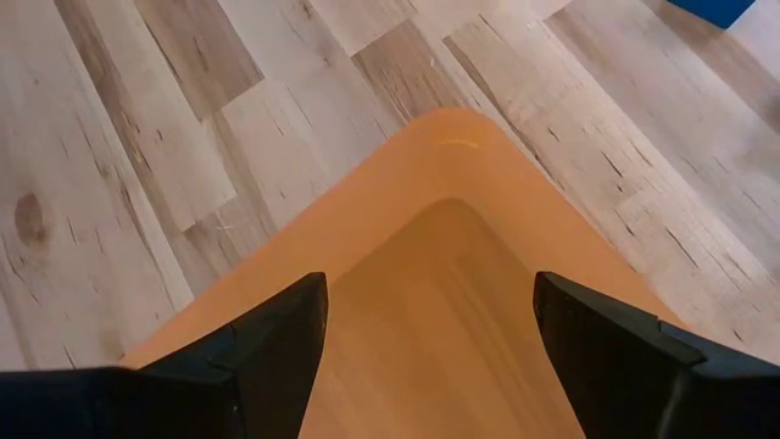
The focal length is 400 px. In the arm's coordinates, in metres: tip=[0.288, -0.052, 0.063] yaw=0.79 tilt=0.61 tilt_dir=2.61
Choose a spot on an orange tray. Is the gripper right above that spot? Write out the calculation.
Orange tray: pixel (451, 183)
Going straight down, the gripper lands at: (448, 298)
Offset right in the image ≈ 0.002 m
Offset up in the image ≈ 0.054 m
Image right, in the arm's axes = (cos(yaw), sin(yaw)) = (cos(0.79), sin(0.79)) = (0.704, 0.710)
Image up, in the arm's axes = (-sin(yaw), cos(yaw)) = (-0.710, 0.704)
Move = offset right × image right + offset up × image up = 0.002 × (0.704, 0.710) + 0.054 × (-0.710, 0.704) = (-0.037, 0.039) m
New position = tip + move = (0.288, -0.052) + (-0.037, 0.039) = (0.251, -0.013) m
Distance to move = √((-0.037)² + 0.039²) = 0.054 m
Lined up (within 0.02 m)? 0.054 ≥ 0.02, so no
